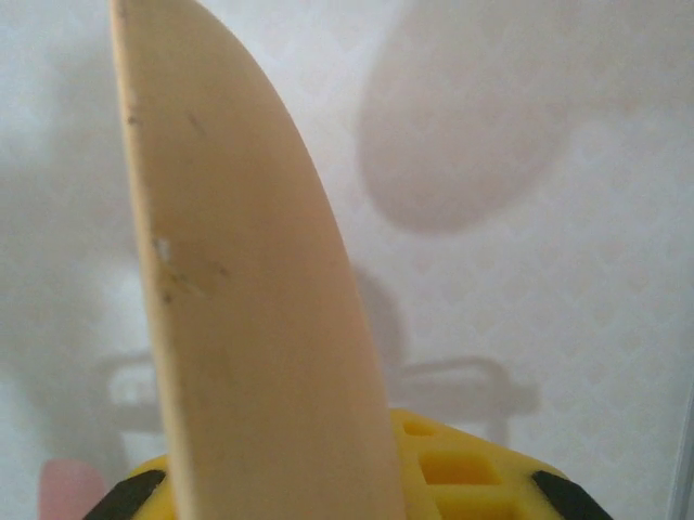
**Question:** What is the distance between the camera and point 693,176? I need it in millimeters. No need to be exact. Digits only.
**Answer:** 403

**Question:** Find out if point 111,406 is farther than 600 millimeters from the camera
(Y/N)
**Answer:** N.

**Question:** What is the direct line distance between point 27,288 and point 31,353? I need it in millimeters. No need to be exact. Digits only.
**Answer:** 79

**Question:** How far would I have to move to get from point 306,128 to point 693,176 in a straight line? I need it in millimeters. No need to be exact. Digits only.
**Answer:** 370

